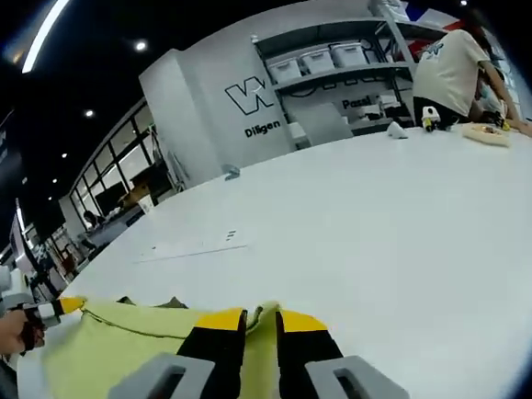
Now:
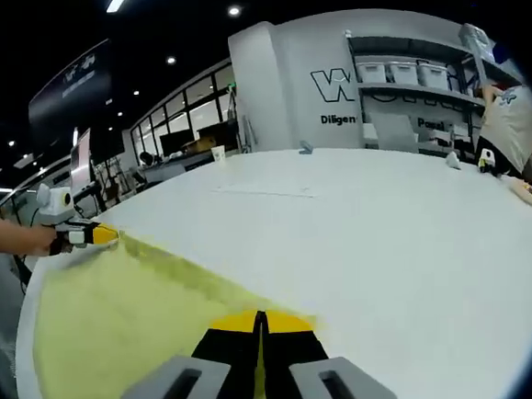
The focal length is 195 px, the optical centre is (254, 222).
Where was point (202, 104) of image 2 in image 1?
[129, 151]
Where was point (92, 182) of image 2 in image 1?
[34, 272]
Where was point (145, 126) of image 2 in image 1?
[82, 187]
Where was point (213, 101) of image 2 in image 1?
[138, 146]
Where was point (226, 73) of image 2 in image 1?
[144, 113]
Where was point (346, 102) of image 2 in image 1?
[266, 108]
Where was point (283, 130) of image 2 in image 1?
[211, 156]
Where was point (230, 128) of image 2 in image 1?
[159, 169]
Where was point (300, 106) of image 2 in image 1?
[222, 126]
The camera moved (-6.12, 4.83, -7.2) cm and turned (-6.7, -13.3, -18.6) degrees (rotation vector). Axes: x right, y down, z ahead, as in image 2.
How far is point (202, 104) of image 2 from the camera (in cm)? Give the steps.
Match in image 1: (129, 151)
Lens distortion: too large to triangulate
Depth ≈ 360.5 cm
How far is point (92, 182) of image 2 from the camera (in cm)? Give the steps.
Match in image 1: (34, 272)
Lens distortion: too large to triangulate
Depth ≈ 58.9 cm
